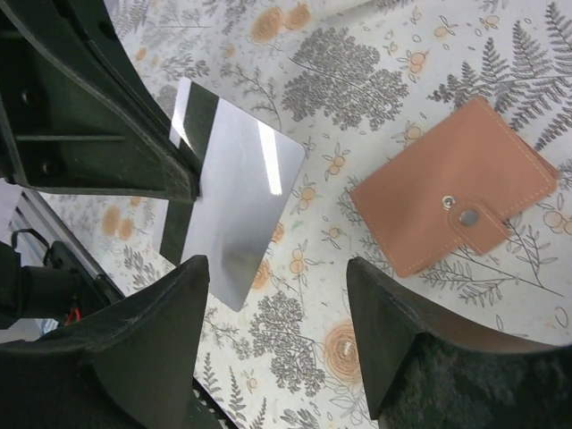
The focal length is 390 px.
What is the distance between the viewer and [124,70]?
0.16 metres

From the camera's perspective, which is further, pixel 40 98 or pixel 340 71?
pixel 340 71

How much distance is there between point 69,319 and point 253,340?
275mm

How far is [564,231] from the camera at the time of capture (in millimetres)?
218

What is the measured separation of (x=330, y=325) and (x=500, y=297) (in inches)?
4.52

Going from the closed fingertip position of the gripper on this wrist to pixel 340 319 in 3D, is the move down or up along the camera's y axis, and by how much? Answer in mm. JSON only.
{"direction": "down", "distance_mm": 57}

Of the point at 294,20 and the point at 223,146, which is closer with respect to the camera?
the point at 223,146

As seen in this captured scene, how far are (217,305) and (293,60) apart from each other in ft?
0.79

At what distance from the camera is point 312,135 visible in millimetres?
335

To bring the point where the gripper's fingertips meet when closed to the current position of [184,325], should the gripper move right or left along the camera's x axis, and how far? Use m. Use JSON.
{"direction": "left", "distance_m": 0.026}

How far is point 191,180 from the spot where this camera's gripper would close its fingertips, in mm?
46

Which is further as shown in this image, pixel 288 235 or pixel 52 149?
pixel 288 235

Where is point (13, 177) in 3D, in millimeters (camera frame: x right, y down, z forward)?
(-121, -17, 168)

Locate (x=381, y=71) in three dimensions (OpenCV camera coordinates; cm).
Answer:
(7.6, -11.4, 31.0)

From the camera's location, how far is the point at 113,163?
0.16 meters

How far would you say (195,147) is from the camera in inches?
5.70

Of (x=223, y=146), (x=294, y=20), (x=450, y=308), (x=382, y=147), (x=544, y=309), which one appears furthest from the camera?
(x=294, y=20)

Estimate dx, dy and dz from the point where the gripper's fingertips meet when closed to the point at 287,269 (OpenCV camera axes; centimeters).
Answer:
(0.4, 2.5, 16.9)

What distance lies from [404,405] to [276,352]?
23.8cm

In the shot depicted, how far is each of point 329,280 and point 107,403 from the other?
241mm

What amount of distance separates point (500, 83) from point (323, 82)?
0.461 ft

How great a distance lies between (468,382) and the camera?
0.177ft

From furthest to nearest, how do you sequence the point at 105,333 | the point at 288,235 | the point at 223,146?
the point at 288,235, the point at 223,146, the point at 105,333

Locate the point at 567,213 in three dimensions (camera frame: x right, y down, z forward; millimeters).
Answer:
(159, -1, 219)

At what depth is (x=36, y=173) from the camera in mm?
164

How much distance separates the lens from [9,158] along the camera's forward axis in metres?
0.16

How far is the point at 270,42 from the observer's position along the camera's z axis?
0.39 m
